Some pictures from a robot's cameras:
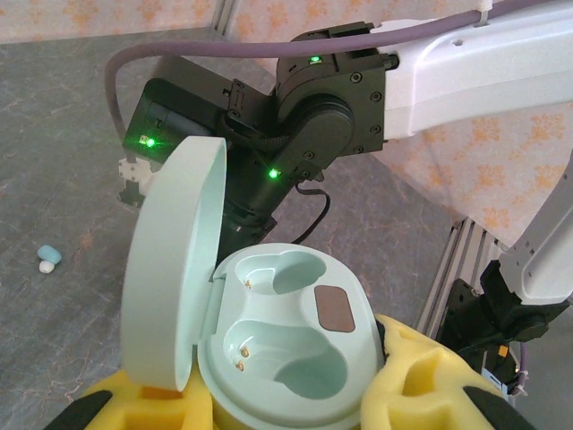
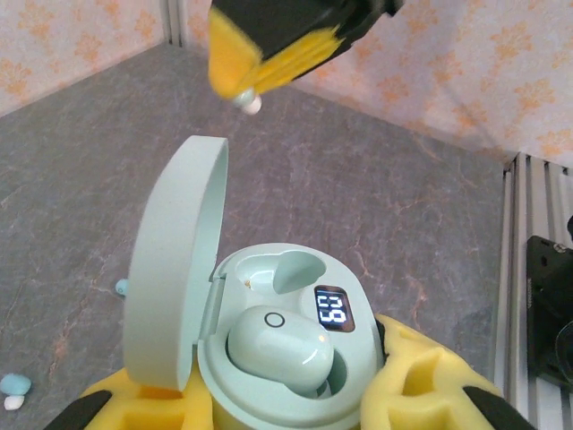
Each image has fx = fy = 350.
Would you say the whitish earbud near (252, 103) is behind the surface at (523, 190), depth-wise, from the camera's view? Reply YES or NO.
NO
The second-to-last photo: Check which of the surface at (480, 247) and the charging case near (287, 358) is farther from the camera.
surface at (480, 247)
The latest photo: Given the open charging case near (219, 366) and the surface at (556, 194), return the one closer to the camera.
open charging case near (219, 366)
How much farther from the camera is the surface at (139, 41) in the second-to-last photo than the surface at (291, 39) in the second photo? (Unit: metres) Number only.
0.51
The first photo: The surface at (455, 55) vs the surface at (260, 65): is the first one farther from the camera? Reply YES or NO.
NO
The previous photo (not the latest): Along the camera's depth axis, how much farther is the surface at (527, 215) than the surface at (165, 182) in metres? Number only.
0.63
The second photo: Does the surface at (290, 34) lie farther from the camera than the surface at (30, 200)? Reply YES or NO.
NO
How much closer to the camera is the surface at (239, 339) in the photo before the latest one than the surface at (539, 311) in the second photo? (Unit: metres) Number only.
0.31
